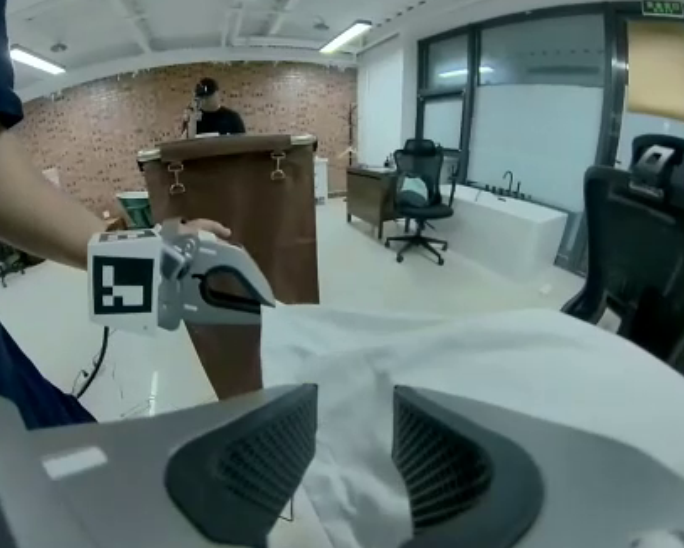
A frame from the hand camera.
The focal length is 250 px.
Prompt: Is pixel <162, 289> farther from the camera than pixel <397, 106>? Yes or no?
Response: no

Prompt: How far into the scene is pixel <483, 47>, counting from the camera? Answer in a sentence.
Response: The depth at pixel <483, 47> is 2.09 m.

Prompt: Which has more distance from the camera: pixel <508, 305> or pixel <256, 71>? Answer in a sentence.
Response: Of pixel <256, 71> and pixel <508, 305>, the one farther from the camera is pixel <256, 71>.

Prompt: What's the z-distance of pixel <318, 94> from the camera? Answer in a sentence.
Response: Relative to the camera, pixel <318, 94> sits at a depth of 3.83 m.

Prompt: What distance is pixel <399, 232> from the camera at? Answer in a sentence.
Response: Pixel <399, 232> lies at roughly 2.88 m from the camera.

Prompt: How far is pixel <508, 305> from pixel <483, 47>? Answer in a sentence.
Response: The 3D distance between pixel <508, 305> and pixel <483, 47> comes to 2.98 m.

